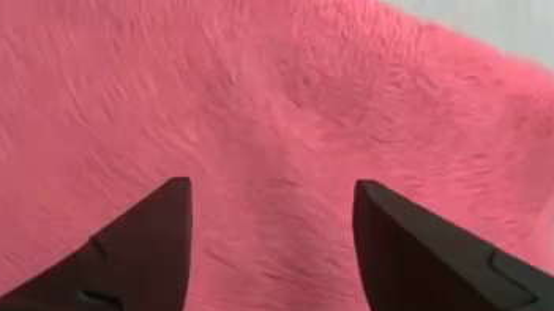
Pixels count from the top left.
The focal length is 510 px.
Q: vertical gripper-frame offset to the small bright pink looped-pile towel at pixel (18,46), in centimeters? Format: JSON Count up as positive.
A: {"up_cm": 1.9}
Q: Lateral offset, tool tip to the small bright pink looped-pile towel, in centimeters? Format: JSON Positive means left.
A: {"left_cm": 7.6}
Q: Along the line the hand is pointing, how far ahead of the fingertips does the small bright pink looped-pile towel lie, in centimeters? Format: JSON
A: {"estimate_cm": 5.6}
